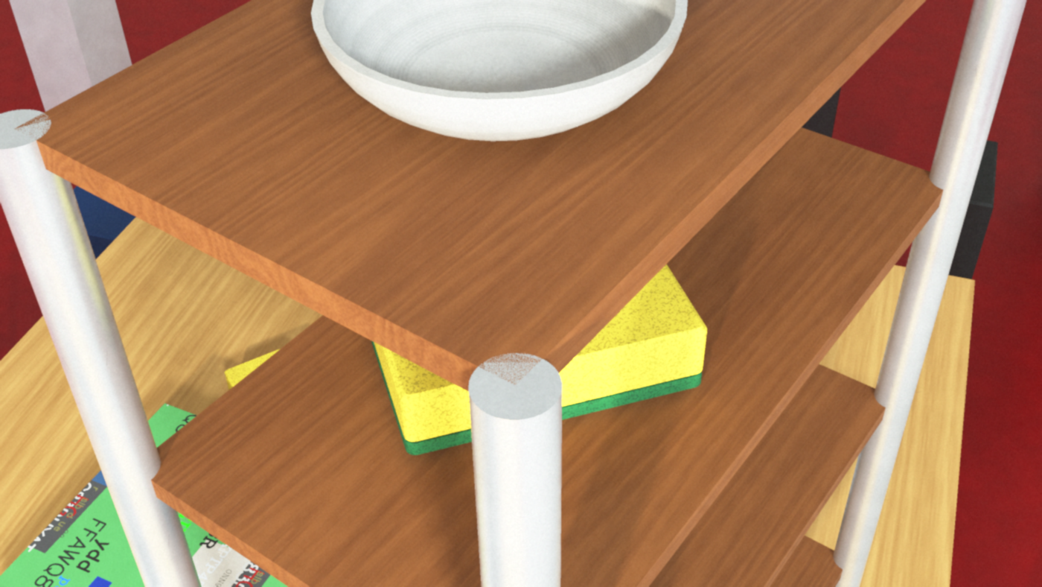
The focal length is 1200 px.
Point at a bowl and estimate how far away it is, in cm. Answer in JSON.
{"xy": [498, 59], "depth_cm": 34.0}
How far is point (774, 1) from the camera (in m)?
0.372
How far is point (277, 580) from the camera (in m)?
0.817
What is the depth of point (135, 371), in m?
1.062
